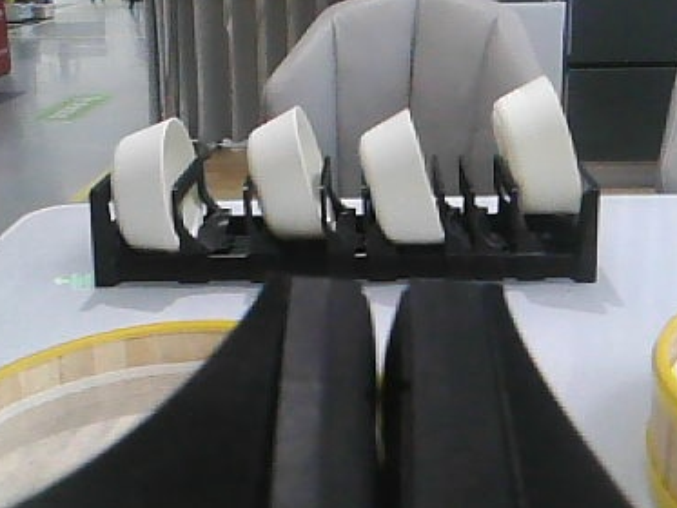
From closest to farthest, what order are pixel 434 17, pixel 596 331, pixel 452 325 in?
pixel 452 325
pixel 596 331
pixel 434 17

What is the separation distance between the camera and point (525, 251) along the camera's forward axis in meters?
0.715

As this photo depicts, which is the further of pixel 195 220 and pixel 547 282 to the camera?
pixel 195 220

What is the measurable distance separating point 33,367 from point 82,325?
187 millimetres

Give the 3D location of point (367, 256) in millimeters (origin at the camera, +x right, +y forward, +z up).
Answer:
(23, 716, -2)

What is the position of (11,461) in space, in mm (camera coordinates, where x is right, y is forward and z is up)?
(-159, 465, -100)

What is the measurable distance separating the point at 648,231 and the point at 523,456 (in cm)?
78.9

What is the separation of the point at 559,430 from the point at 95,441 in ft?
1.433

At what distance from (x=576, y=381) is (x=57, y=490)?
52.6 cm

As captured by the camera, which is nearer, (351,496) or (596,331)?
(351,496)

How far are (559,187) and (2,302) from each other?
442mm

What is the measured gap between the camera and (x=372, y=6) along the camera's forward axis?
155.6 centimetres

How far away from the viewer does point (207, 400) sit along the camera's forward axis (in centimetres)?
8.9

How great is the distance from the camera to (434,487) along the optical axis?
8.0 centimetres

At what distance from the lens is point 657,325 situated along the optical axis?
0.638m

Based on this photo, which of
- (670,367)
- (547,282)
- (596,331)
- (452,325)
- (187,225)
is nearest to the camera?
(452,325)

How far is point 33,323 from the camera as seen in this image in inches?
26.35

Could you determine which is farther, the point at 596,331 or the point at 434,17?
the point at 434,17

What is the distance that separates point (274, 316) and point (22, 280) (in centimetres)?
68.8

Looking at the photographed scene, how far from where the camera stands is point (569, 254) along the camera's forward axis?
707 mm

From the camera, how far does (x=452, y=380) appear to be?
0.310ft

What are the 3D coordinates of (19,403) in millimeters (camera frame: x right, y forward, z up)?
(-162, 478, -74)

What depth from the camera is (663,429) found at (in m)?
0.440
